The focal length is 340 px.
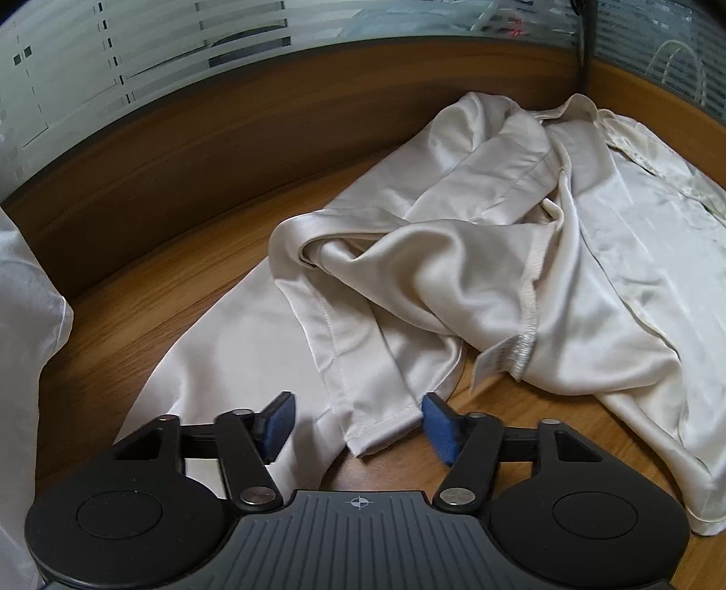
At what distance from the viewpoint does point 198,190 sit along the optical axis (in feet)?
0.920

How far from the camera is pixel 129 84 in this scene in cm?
19.2

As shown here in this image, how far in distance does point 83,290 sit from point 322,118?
299mm

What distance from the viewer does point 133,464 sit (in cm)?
6.1

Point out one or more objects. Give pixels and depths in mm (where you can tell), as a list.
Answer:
- white cloth (27, 318)
- wooden back wall (227, 150): 270 mm
- wooden table (136, 327): 219 mm
- cream satin shirt (522, 272): 186 mm

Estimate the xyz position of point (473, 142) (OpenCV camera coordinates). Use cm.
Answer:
(11.9, -17.8, 30.7)

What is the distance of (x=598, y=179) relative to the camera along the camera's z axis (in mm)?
304

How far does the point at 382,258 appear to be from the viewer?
0.543 feet

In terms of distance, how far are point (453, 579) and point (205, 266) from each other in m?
0.269

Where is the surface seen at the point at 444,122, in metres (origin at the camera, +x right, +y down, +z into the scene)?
(0.098, -0.223, 0.342)

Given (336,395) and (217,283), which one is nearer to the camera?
(336,395)

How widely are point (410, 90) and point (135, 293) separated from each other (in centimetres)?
35.5

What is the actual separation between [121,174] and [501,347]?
0.322 meters

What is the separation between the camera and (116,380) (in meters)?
0.190

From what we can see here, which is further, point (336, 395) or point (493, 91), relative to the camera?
point (493, 91)

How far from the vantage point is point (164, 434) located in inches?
3.05

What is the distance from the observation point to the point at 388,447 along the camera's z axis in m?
0.158
